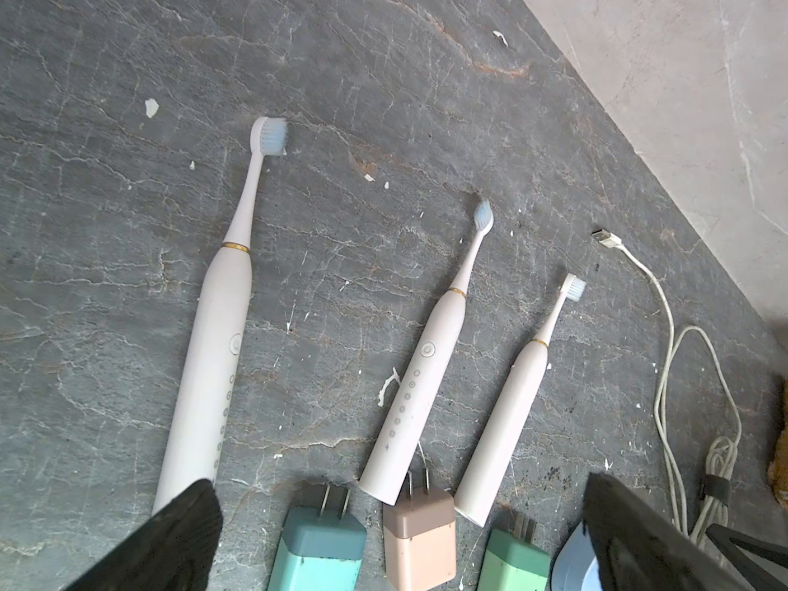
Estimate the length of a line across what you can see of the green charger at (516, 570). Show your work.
Real size ≈ 4.5 cm
Edge pixels: (482, 563), (547, 578)
Apparent size = √((547 − 482)² + (578 − 563)²) = 67 px
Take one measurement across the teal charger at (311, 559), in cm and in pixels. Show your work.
Real size ≈ 4.5 cm
Edge pixels: (277, 551), (359, 572)
Apparent size = √((359 − 277)² + (572 − 551)²) = 85 px
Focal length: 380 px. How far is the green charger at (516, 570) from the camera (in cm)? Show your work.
Depth = focal length × real size ÷ apparent size = 380 × 4.5 ÷ 67 = 25.5 cm
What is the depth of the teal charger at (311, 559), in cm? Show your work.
Depth = focal length × real size ÷ apparent size = 380 × 4.5 ÷ 85 = 20.1 cm
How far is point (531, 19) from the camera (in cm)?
38.9
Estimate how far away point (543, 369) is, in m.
0.30
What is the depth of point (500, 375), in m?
0.30
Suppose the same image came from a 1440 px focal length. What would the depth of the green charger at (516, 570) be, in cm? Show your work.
Depth = focal length × real size ÷ apparent size = 1440 × 4.5 ÷ 67 = 96.7 cm
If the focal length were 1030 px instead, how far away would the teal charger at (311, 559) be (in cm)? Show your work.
Depth = focal length × real size ÷ apparent size = 1030 × 4.5 ÷ 85 = 54.5 cm
